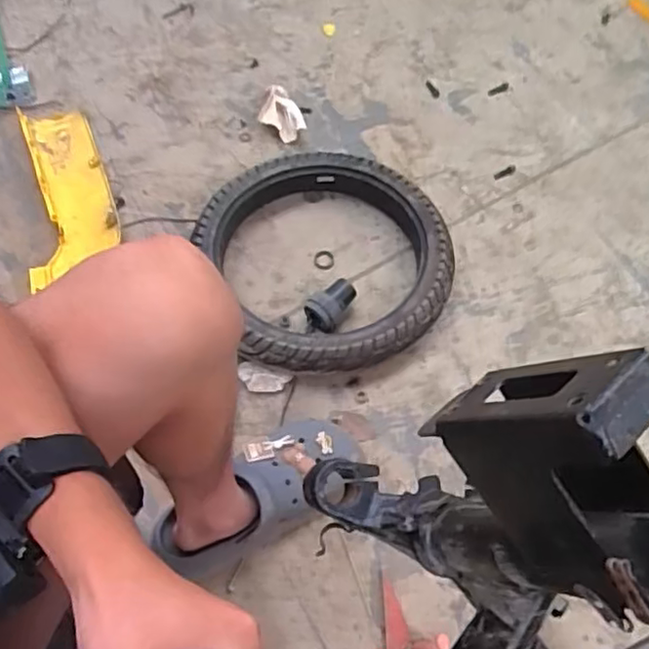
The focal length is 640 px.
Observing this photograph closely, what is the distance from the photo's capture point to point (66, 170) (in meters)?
0.99

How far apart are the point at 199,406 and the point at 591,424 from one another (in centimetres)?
31.1

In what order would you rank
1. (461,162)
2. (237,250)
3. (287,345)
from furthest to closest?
(461,162) > (237,250) > (287,345)

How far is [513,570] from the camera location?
1.081 feet

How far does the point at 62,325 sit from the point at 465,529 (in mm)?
271

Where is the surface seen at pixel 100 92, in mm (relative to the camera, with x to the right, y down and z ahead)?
(-372, -377, 1075)

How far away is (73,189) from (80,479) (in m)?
0.76

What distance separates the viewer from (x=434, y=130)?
107.8 centimetres

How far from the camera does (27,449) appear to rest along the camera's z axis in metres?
0.31

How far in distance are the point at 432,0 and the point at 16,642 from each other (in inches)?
46.66

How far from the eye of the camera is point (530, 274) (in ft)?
3.20

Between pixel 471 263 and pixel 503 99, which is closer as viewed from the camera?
pixel 471 263

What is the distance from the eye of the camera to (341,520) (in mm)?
432

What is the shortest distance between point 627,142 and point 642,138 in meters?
0.03

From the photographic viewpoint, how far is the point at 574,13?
47.69 inches

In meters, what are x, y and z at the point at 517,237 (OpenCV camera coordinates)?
(0.294, -0.127, 0.995)

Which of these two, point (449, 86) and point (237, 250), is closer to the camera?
point (237, 250)

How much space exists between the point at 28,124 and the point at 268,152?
37.3 cm

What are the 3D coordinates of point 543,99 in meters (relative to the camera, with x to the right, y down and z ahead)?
(0.368, -0.374, 1.120)

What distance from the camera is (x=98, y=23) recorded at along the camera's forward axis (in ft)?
3.75

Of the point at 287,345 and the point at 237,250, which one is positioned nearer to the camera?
the point at 287,345

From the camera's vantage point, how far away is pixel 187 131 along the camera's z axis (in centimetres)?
105.4

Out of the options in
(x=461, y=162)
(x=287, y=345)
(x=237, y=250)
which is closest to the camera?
(x=287, y=345)
